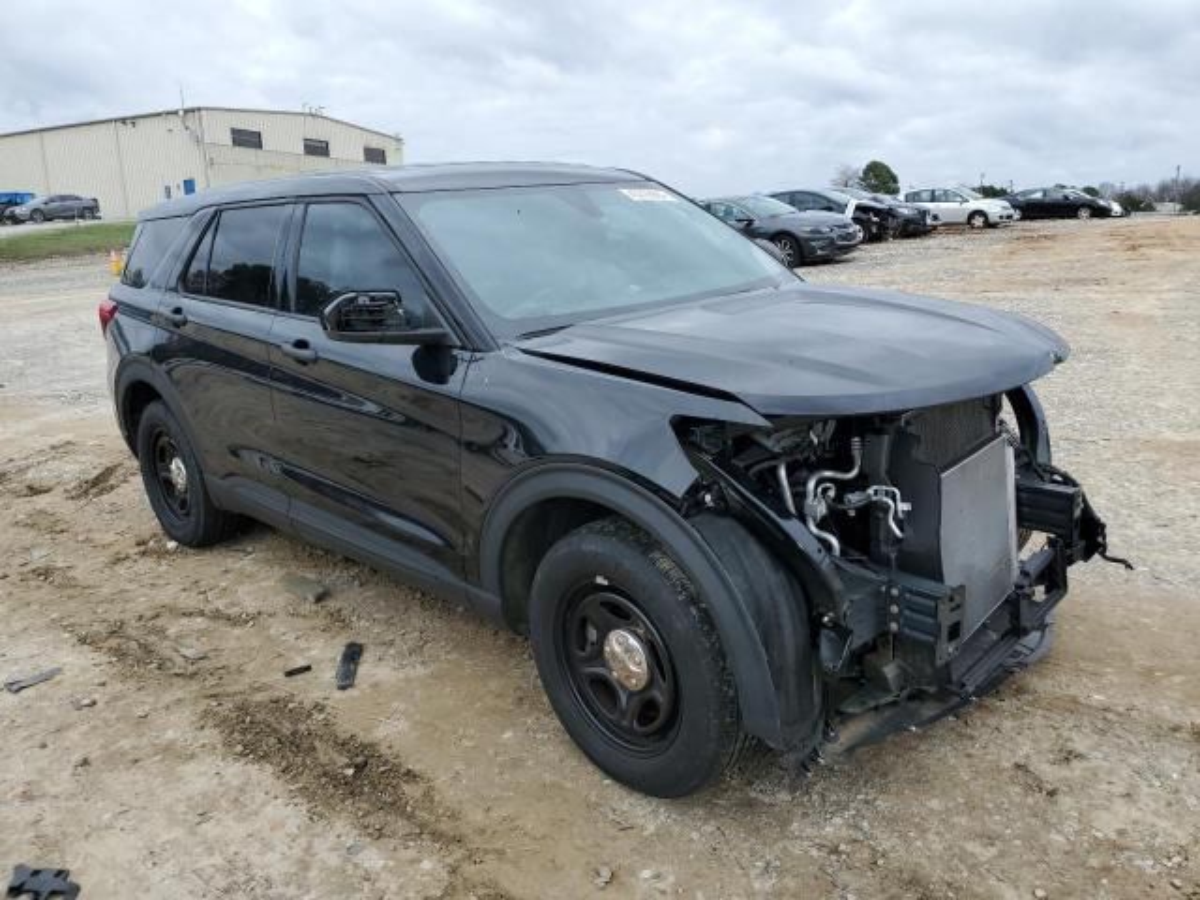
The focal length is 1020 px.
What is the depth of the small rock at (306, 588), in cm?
468.8
